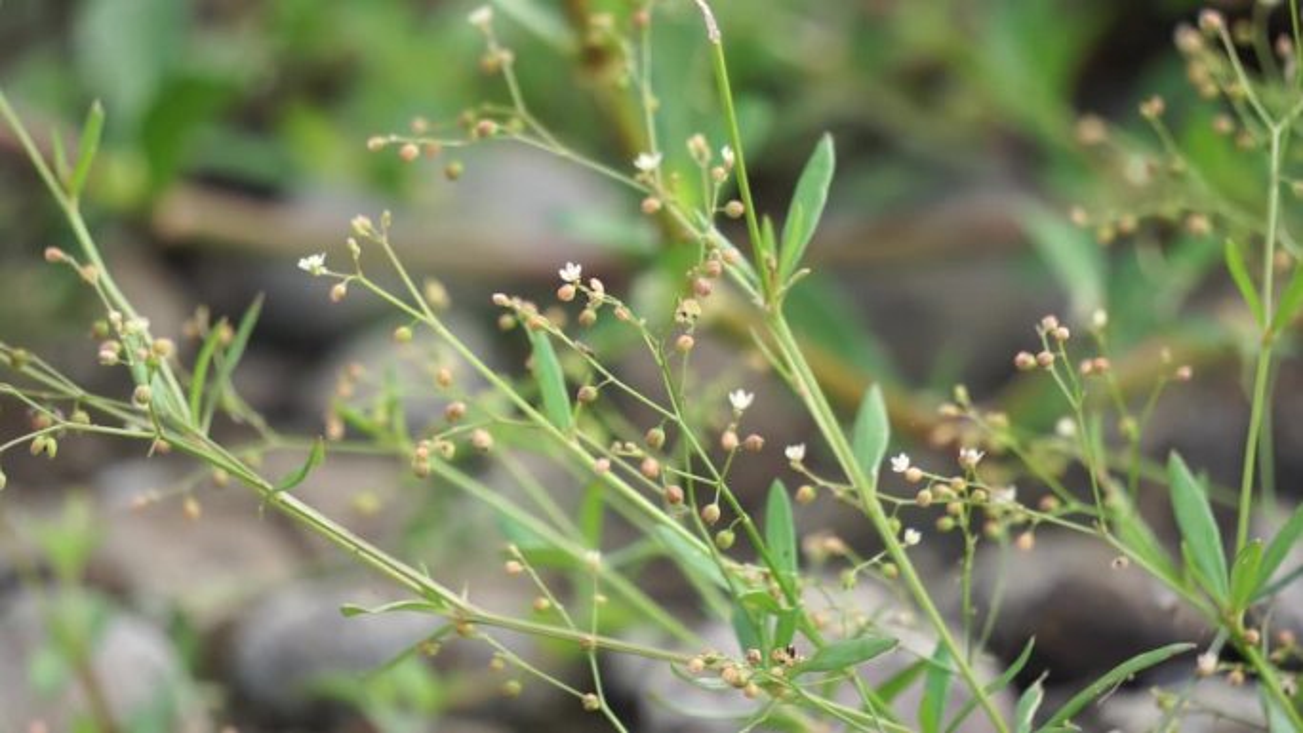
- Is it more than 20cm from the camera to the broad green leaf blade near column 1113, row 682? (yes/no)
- Yes
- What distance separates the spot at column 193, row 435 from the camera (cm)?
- The spot at column 193, row 435 is at a depth of 38.1cm.
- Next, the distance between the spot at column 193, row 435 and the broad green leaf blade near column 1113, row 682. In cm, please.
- The Euclidean distance from the spot at column 193, row 435 to the broad green leaf blade near column 1113, row 682 measures 13.0cm.
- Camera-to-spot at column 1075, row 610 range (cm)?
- From the lens, the spot at column 1075, row 610 is about 49.8cm away.
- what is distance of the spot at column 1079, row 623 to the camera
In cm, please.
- In this image, the depth of the spot at column 1079, row 623 is roughly 49.6cm.
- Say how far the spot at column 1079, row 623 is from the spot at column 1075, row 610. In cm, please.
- distance from the spot at column 1079, row 623 to the spot at column 1075, row 610 is roughly 0.3cm
